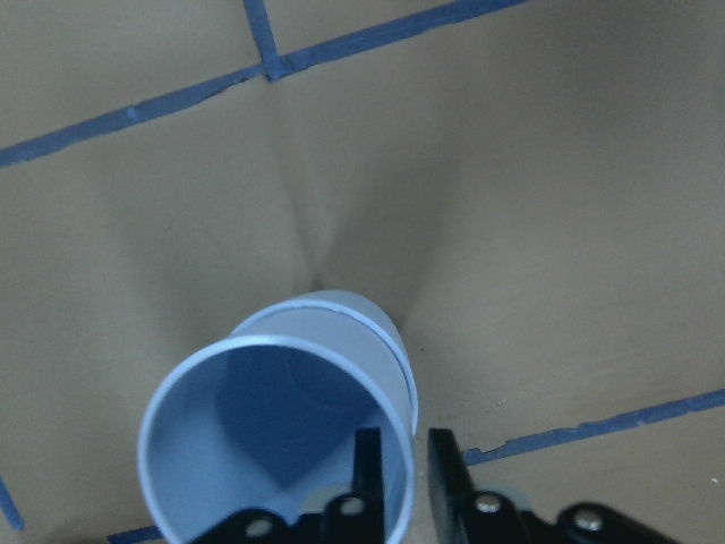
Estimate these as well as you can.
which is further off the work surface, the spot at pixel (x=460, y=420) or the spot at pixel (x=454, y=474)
the spot at pixel (x=454, y=474)

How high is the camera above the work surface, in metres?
0.279 m

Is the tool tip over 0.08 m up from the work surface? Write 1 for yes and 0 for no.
1

